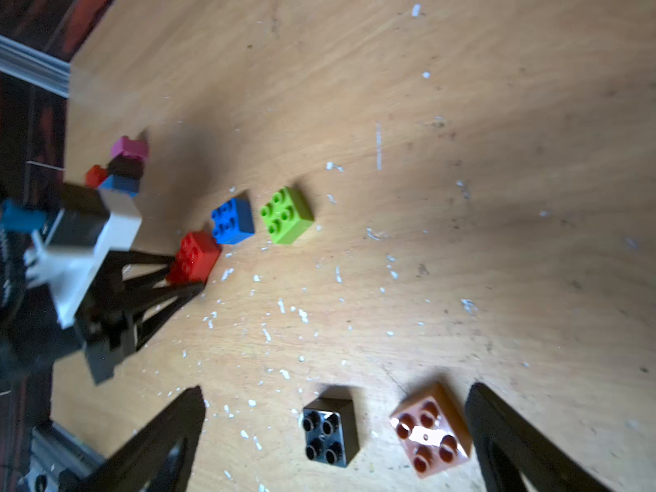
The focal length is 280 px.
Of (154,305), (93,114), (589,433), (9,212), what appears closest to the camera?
(589,433)

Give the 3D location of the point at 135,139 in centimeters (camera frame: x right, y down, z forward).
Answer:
(-28.9, -14.9, 41.0)

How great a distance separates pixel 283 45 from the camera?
0.252 metres

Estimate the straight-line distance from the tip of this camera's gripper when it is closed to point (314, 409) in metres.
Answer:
0.111

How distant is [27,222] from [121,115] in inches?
14.04

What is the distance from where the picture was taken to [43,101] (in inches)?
24.35

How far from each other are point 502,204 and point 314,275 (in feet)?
0.437

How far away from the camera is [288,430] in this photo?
224 millimetres

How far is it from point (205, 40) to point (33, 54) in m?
0.597

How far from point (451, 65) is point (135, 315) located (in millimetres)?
305

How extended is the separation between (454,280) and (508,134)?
8.2 centimetres

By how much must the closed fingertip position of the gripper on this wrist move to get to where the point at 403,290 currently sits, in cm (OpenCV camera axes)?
(4.9, -2.3, 8.5)

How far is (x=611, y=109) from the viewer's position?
0.432 ft

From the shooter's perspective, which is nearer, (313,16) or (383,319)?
(383,319)

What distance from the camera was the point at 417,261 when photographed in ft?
0.579

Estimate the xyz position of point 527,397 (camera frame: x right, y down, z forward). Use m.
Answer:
(0.103, 0.073, 0.143)

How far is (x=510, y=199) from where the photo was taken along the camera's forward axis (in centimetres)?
15.2

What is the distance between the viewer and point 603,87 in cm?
13.4

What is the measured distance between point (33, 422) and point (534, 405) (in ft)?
2.989

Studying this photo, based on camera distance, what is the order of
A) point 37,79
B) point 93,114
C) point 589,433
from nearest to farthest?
1. point 589,433
2. point 93,114
3. point 37,79

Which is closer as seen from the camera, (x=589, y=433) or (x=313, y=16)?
(x=589, y=433)

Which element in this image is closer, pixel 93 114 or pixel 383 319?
pixel 383 319

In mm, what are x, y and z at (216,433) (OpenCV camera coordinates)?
(-109, 172, 271)

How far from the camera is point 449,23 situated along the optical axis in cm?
17.5

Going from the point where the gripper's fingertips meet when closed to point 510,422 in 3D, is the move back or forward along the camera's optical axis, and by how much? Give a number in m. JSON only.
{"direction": "back", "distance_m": 0.021}

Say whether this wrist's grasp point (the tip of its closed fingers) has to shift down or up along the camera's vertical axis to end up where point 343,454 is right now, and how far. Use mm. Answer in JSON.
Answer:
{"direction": "down", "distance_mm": 74}

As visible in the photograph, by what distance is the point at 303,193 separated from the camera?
230mm
